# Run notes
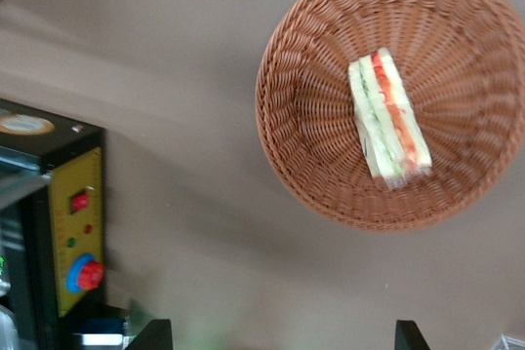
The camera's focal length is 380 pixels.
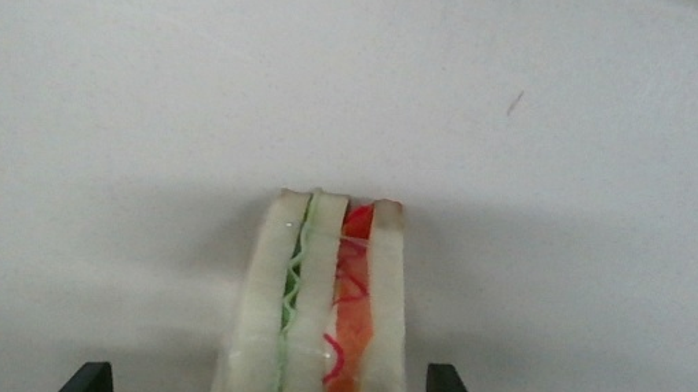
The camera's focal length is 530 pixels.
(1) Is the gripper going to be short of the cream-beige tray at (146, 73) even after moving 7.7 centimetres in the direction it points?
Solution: no
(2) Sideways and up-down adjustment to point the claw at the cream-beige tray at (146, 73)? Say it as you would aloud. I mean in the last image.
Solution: five centimetres to the left / nine centimetres up
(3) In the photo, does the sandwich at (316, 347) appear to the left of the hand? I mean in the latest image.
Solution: no
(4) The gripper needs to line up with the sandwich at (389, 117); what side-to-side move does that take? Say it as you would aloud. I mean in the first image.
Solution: nine centimetres to the right
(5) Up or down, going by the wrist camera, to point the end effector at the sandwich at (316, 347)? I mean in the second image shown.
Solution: up
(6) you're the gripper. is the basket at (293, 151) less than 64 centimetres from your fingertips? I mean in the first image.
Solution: yes
